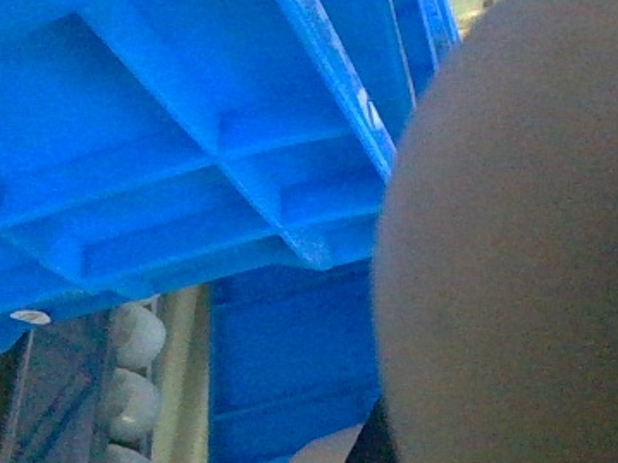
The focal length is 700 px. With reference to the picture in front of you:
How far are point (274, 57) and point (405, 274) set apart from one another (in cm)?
5.2

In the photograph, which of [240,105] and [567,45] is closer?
[567,45]

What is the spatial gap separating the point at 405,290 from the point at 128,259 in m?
0.092

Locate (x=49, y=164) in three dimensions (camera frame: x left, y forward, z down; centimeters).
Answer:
(4.4, 12.6, -1.2)

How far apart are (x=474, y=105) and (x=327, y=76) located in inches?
1.89

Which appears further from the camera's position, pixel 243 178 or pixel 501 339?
pixel 243 178

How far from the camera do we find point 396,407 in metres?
0.064

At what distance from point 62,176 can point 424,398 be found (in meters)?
0.086

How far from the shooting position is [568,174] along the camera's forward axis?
0.171ft

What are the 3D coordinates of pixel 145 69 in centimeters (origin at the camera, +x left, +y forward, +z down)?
(2.1, 9.3, -2.1)

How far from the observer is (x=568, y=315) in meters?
0.051

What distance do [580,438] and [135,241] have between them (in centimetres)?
10.7

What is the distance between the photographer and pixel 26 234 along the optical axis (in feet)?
0.441

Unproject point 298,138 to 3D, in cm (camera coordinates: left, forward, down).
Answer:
(0.1, 11.3, -1.5)

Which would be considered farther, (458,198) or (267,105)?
(267,105)

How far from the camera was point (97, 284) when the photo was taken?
0.492ft

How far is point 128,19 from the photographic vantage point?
0.089m

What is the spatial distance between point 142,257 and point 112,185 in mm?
24

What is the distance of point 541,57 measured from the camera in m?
0.055

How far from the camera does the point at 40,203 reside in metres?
0.126

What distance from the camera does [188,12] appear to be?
0.308ft
